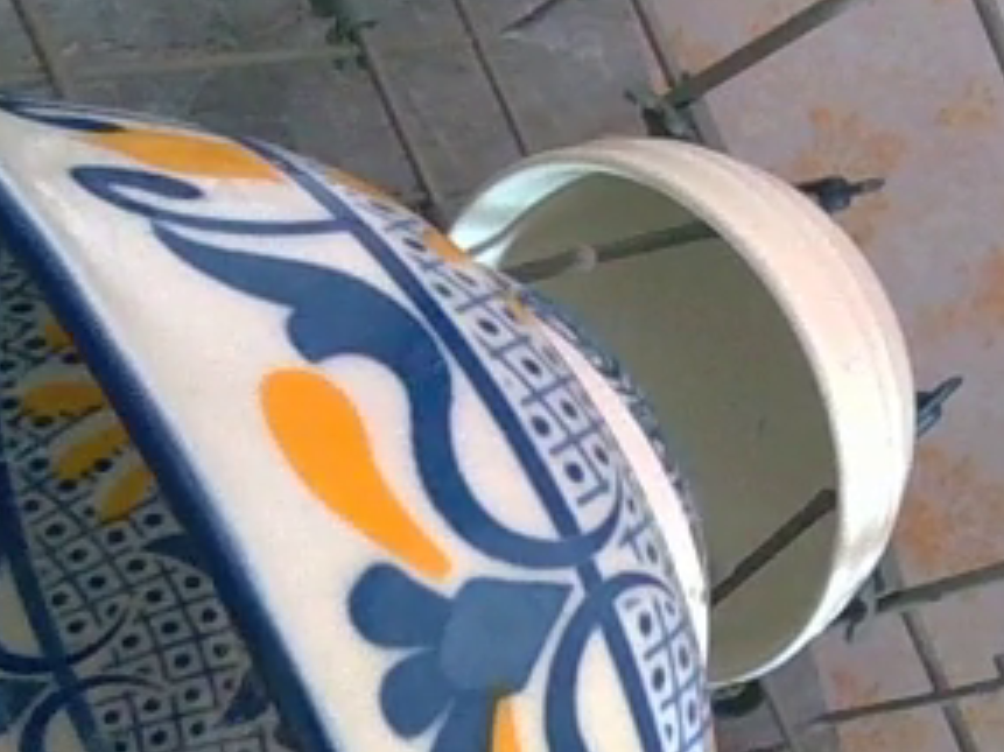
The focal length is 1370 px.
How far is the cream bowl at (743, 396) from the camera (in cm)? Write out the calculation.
Physical size ≈ 10.0 cm
Opposite edges: (597, 140), (859, 590)
Apparent size = √((859 − 597)² + (590 − 140)²) = 521 px
Depth = focal length × physical size / apparent size = 1370 × 10.0 / 521 = 26.3 cm
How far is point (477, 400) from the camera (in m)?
0.09
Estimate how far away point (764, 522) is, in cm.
28.9
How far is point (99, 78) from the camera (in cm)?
31.4
